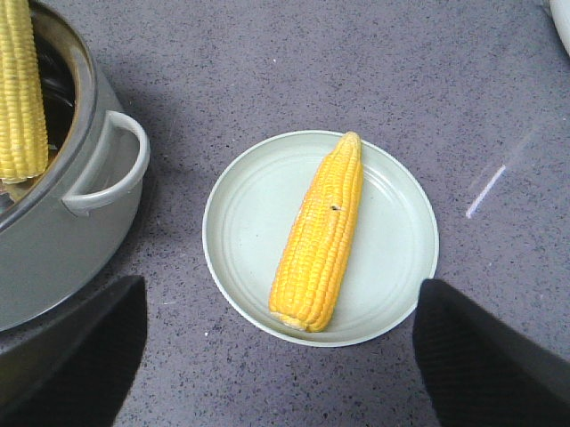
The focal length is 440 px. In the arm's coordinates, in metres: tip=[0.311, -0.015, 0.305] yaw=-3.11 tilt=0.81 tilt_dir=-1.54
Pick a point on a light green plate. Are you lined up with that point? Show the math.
Light green plate: pixel (254, 200)
Where the gripper would land if lowered straight down: (276, 376)
Offset right in the picture ≈ -0.021 m
Offset up in the picture ≈ 0.146 m
Picture right, in the arm's axes = (cos(yaw), sin(yaw)) = (cos(-3.11), sin(-3.11)) = (-1.000, -0.032)
Picture up, in the arm's axes = (-sin(yaw), cos(yaw)) = (0.032, -1.000)
Move = offset right × picture right + offset up × picture up = -0.021 × (-1.000, -0.032) + 0.146 × (0.032, -1.000) = (0.026, -0.145) m
New position = tip + move = (0.311, -0.015) + (0.026, -0.145) = (0.337, -0.160) m
Distance to move = √(0.026² + (-0.145)²) = 0.147 m
Lined up (within 0.02 m)? 0.147 ≥ 0.02, so no
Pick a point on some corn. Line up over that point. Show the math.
Corn: pixel (305, 288)
Where the gripper would land if lowered straight down: (276, 376)
Offset right in the picture ≈ 0.020 m
Offset up in the picture ≈ 0.055 m
Picture right, in the arm's axes = (cos(yaw), sin(yaw)) = (cos(-3.11), sin(-3.11)) = (-1.000, -0.032)
Picture up, in the arm's axes = (-sin(yaw), cos(yaw)) = (0.032, -1.000)
Move = offset right × picture right + offset up × picture up = 0.020 × (-1.000, -0.032) + 0.055 × (0.032, -1.000) = (-0.018, -0.056) m
New position = tip + move = (0.311, -0.015) + (-0.018, -0.056) = (0.293, -0.071) m
Distance to move = √((-0.018)² + (-0.056)²) = 0.059 m
Lined up before the move (within 0.02 m)? 0.059 ≥ 0.02, so no
